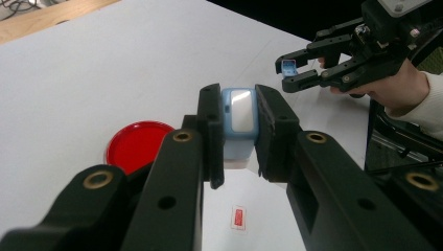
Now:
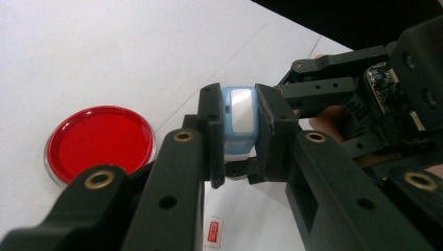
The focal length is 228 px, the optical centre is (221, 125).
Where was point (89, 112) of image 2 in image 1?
[132, 126]
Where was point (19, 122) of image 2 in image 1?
[80, 138]
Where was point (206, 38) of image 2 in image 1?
[219, 57]
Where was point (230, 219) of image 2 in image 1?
[252, 207]
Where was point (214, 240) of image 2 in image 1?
[240, 223]
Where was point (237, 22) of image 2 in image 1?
[245, 41]
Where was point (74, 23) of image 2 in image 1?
[110, 55]
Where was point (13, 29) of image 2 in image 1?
[65, 65]
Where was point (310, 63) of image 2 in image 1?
moved
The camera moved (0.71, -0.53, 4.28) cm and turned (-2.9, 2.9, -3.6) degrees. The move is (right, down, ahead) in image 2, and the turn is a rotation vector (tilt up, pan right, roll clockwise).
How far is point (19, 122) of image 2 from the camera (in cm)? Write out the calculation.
Match in image 1: (80, 138)
Lens distortion: small
With the camera's turn undone = (80, 138) rotated by (2.9, -2.9, 3.6) degrees = (63, 117)
Disparity in x = 63 - 19 = 44 px
Pixels from centre = 63 - 221 = -158 px
Depth = (focal length * move right - pixels from centre * move ahead) / disparity = (228 * 0.71 - (-158) * 4.28) / 44 = (161.88 - (-676.24)) / 44 = 838.12 / 44 = 19.0 cm
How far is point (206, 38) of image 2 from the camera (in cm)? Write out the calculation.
Match in image 1: (219, 57)
Lens distortion: small
With the camera's turn undone = (219, 57) rotated by (2.9, -2.9, 3.6) degrees = (212, 44)
Disparity in x = 212 - 206 = 6 px, too small to triangulate
Depth ~ 32.5 cm
